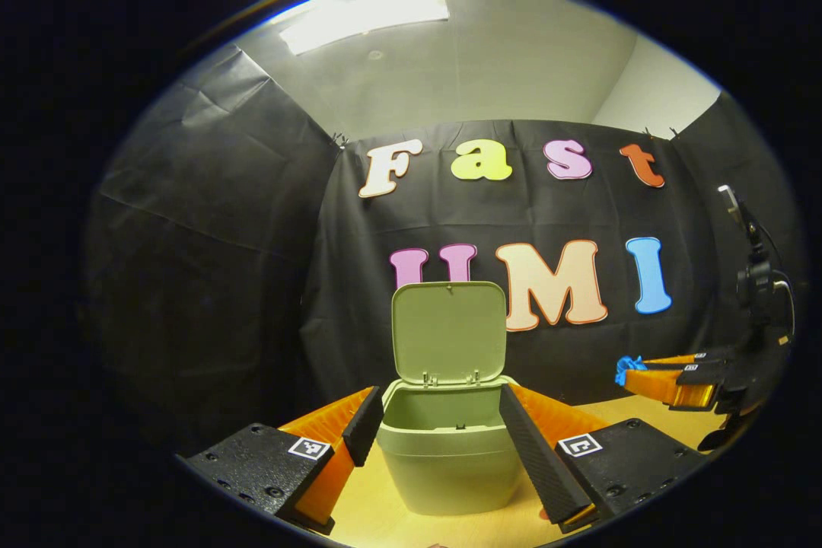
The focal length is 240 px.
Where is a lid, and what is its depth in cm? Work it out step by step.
Pixel: (447, 313)
Opposite edges: (393, 334), (505, 331)
Apparent span = sqrt((505 - 393)**2 + (334 - 331)**2) = 112 px
Actual span ~ 18.4 cm
Depth = focal length * actual span / apparent span = 240 * 18.4 / 112 = 39.4 cm
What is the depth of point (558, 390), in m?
0.632
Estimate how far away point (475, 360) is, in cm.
38.5
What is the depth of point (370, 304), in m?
0.811
